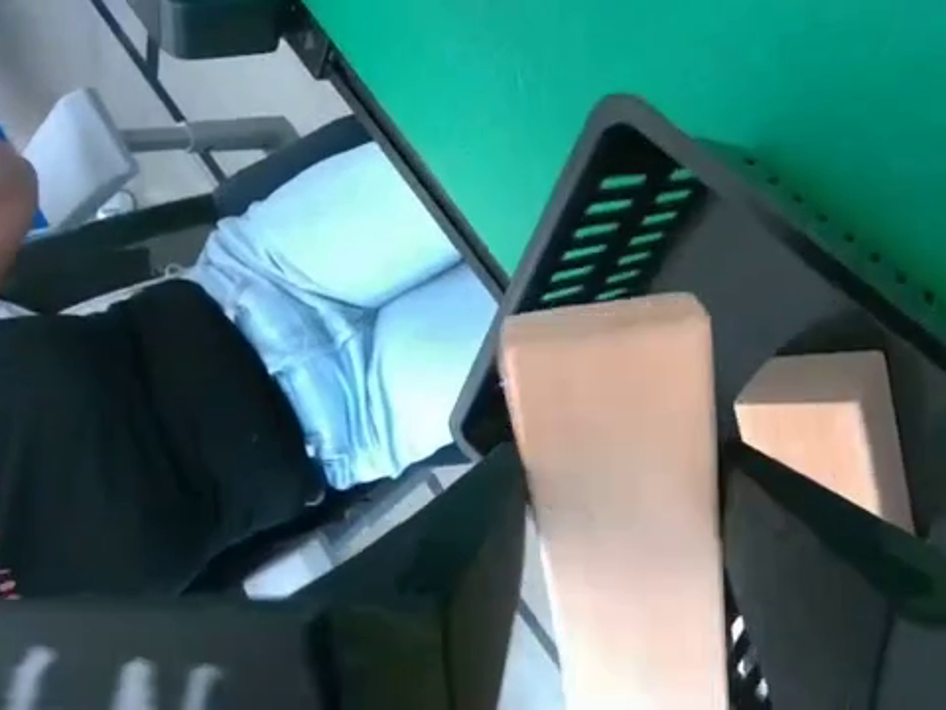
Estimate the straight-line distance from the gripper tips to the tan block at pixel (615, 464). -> The gap is 16 mm.
